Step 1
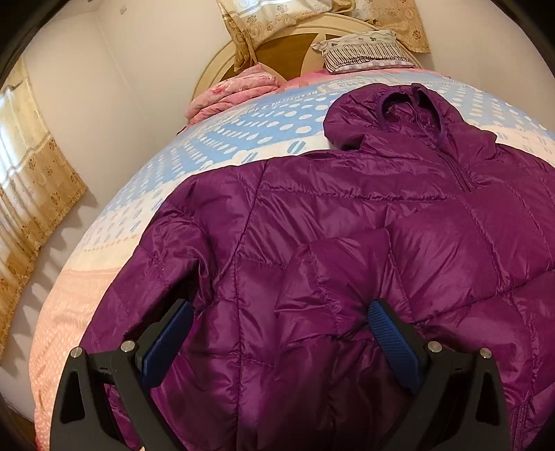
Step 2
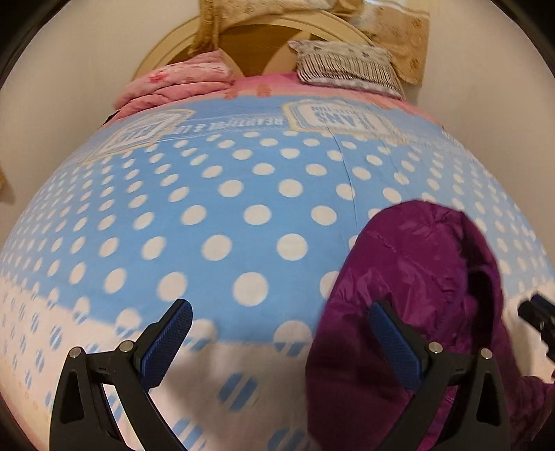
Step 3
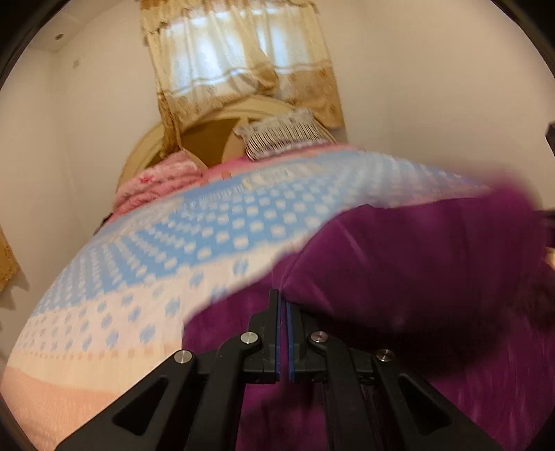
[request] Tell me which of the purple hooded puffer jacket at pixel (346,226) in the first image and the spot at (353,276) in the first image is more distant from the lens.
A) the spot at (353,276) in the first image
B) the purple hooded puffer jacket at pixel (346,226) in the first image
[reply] B
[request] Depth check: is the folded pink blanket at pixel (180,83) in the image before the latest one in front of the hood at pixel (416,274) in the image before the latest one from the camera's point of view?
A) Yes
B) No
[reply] B
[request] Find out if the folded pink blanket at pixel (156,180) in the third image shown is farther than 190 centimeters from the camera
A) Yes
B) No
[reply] B
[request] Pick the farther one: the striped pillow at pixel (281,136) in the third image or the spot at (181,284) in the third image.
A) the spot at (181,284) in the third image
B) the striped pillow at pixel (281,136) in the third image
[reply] B
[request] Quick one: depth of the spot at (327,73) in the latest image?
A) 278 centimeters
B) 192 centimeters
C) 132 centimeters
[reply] C
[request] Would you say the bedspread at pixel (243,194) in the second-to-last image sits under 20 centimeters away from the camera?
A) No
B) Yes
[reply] A
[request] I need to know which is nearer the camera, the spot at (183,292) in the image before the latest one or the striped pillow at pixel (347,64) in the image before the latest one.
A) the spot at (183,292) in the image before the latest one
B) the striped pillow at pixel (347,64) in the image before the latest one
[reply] A
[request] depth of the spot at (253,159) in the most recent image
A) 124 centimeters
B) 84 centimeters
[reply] A
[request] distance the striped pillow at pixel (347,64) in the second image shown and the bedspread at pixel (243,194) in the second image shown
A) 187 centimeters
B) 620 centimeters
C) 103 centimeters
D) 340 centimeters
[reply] C
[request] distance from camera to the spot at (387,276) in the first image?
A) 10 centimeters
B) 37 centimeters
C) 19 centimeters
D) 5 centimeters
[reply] A
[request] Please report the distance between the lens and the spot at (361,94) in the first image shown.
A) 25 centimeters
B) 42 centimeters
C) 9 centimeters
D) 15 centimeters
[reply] A
